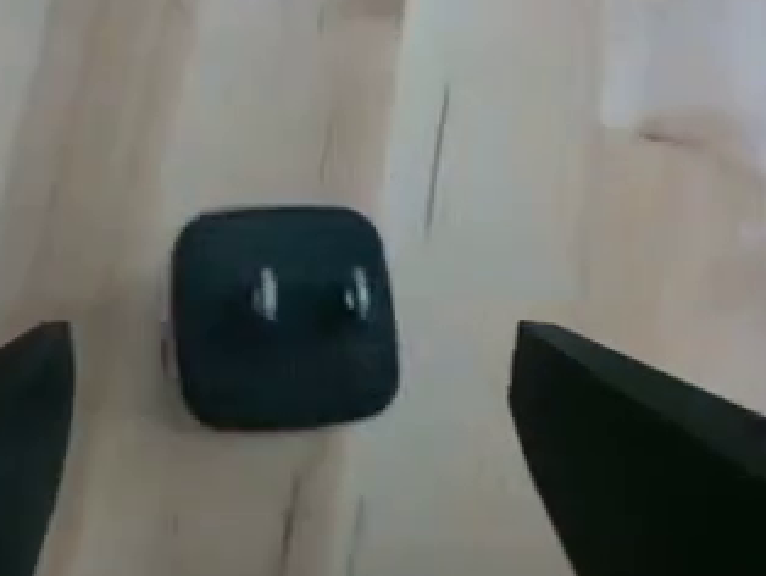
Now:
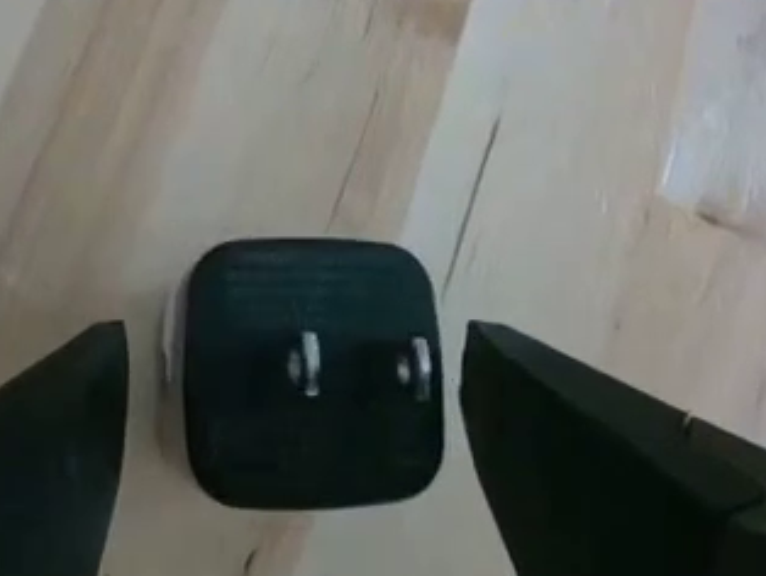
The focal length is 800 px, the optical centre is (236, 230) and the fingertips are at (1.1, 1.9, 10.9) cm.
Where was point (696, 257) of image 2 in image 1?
[644, 170]
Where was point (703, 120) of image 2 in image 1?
[631, 56]
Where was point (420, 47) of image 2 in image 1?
[370, 29]
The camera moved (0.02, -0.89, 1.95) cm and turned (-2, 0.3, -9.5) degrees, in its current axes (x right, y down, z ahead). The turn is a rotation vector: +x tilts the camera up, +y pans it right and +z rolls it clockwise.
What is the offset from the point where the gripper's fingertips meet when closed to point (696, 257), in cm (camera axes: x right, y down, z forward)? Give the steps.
In image 1: (644, 170)
Lens distortion: small
Without the rotation = (644, 170) rotated by (2, -0.3, 9.5) degrees = (646, 210)
Parallax in x = 646 - 696 = -50 px
Pixels from centre = 646 - 236 = 410 px
Depth = (focal length * move right - pixels from centre * move ahead) / parallax = (800 * 0.02 - 410 * 1.95) / (-50) = (16 - 799.5) / (-50) = -783.5 / (-50) = 15.7 cm
Right of the camera = (x - centre x) * depth / focal length = (696 - 236) * 15.7 / 800 = 9.0 cm
Down from the camera = (y - centre y) * depth / focal length = (257 - 230) * 15.7 / 800 = 0.5 cm
Offset = (right, down, depth) - fingertips = (9.0, 0.5, 15.7) - (1.1, 1.9, 10.9) = (7.9, -1.4, 4.8) cm
Between the fingers? no
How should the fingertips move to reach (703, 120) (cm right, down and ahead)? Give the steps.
In image 1: (631, 56)
Lens distortion: small
Without the rotation = (631, 56) rotated by (2, -0.3, 9.5) degrees = (654, 95)
Parallax in x = 654 - 703 = -49 px
Pixels from centre = 654 - 236 = 418 px
Depth = (focal length * move right - pixels from centre * move ahead) / parallax = (800 * 0.02 - 418 * 1.95) / (-49) = (16 - 815.1) / (-49) = -799.1 / (-49) = 16.3 cm
Right of the camera = (x - centre x) * depth / focal length = (703 - 236) * 16.3 / 800 = 9.5 cm
Down from the camera = (y - centre y) * depth / focal length = (120 - 230) * 16.3 / 800 = -2.2 cm
Offset = (right, down, depth) - fingertips = (9.5, -2.2, 16.3) - (1.1, 1.9, 10.9) = (8.4, -4.1, 5.4) cm
Between the fingers? no
